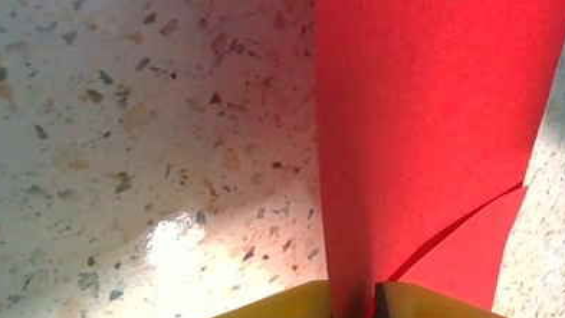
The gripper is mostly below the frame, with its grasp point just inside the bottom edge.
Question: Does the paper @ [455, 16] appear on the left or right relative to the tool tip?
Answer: right

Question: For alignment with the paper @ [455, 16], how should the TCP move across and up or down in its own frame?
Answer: 2.1 cm right, 3.2 cm up

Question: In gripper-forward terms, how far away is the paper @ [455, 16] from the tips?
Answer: around 5.5 cm

